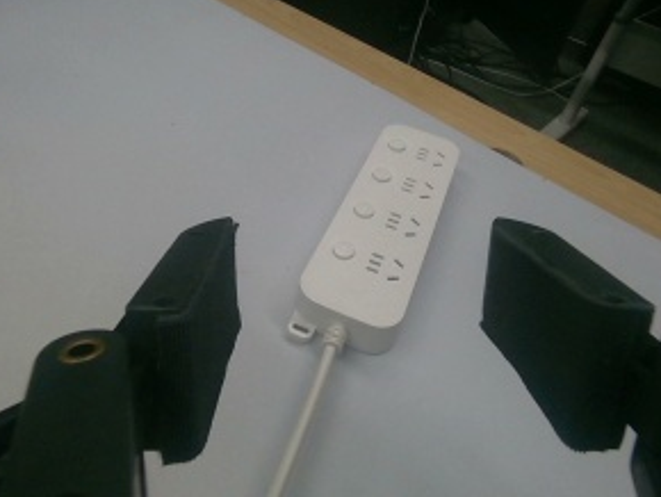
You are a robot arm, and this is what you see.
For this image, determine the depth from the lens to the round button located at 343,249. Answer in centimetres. ~32.0 centimetres
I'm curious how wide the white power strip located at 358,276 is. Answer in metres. ~0.063 metres
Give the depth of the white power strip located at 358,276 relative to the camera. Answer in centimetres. ~30.8 centimetres
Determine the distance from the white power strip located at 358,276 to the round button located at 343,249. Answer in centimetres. ~2.2 centimetres
